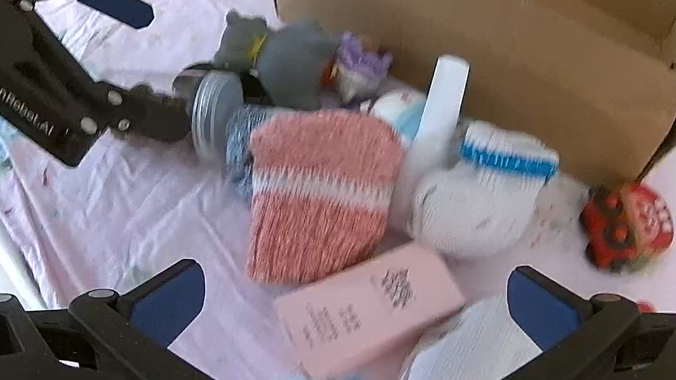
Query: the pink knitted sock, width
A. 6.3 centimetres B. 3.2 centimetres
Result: A
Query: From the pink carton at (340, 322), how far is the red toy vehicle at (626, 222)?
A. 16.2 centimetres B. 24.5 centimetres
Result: A
